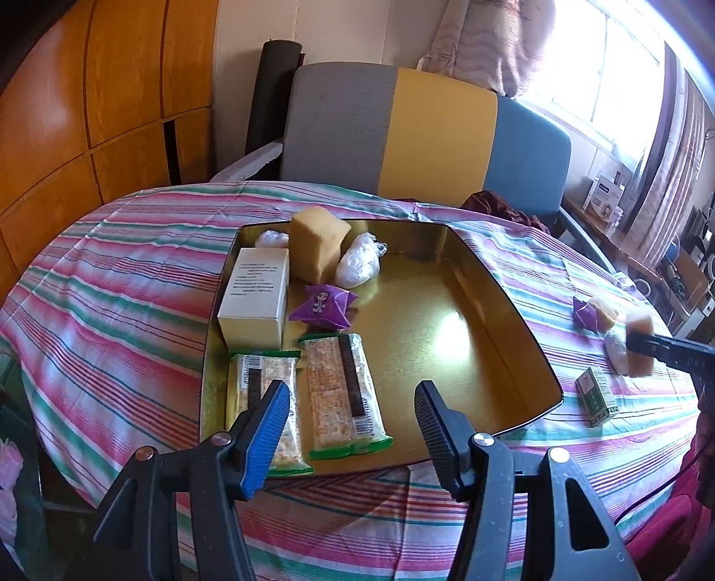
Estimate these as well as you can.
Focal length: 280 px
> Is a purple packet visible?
yes
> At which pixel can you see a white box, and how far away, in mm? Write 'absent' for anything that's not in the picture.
257,295, 222 mm
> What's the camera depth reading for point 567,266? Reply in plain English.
The depth is 456 mm.
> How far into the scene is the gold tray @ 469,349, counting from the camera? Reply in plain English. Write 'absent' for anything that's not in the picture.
Around 273 mm.
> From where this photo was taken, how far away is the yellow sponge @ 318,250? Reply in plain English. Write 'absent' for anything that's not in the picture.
Close to 273 mm.
